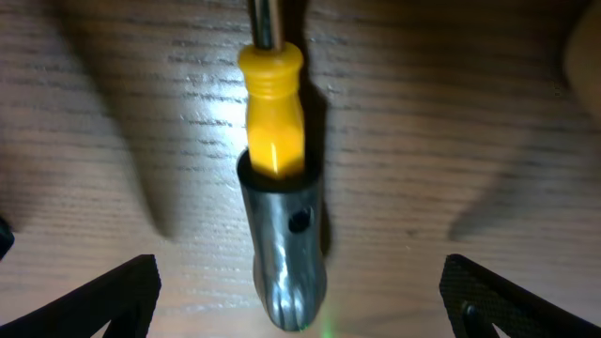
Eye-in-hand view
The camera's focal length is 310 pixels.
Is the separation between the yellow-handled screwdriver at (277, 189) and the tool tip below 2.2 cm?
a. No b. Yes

a. No

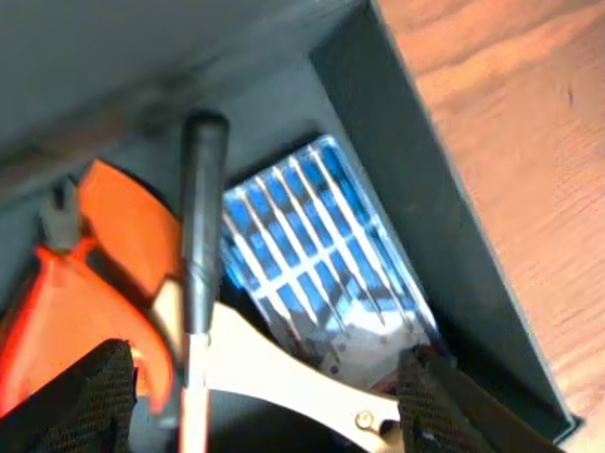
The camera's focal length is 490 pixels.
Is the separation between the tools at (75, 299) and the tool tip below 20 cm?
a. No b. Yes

b. Yes

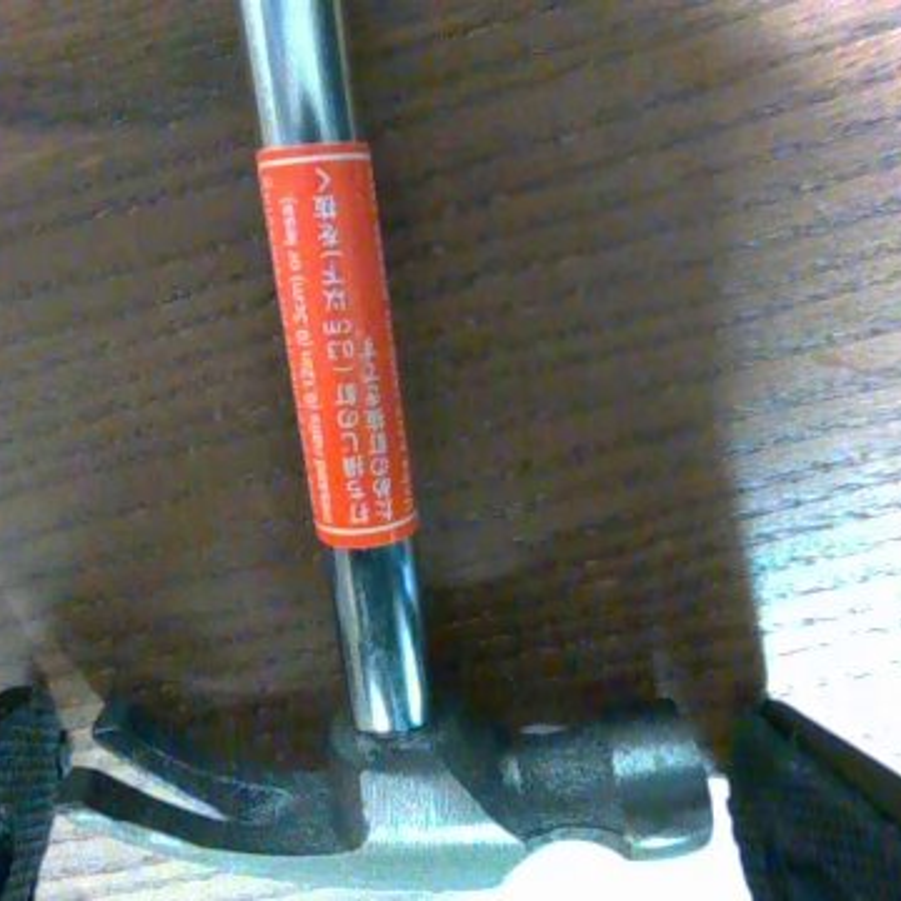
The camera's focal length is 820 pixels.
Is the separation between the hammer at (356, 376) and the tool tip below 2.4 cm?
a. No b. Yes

a. No

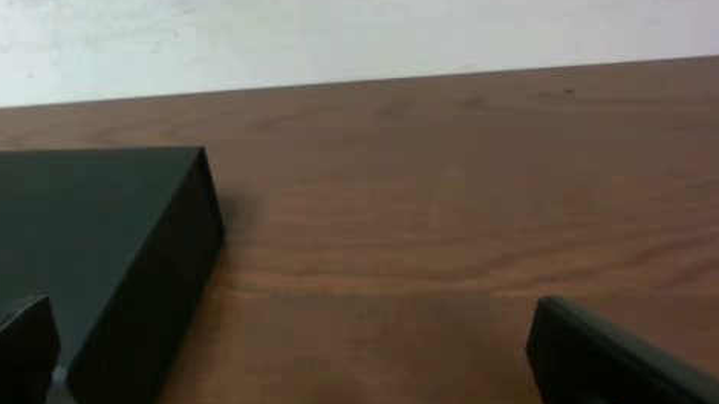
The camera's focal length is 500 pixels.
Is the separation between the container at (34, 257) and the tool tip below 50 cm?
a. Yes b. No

a. Yes

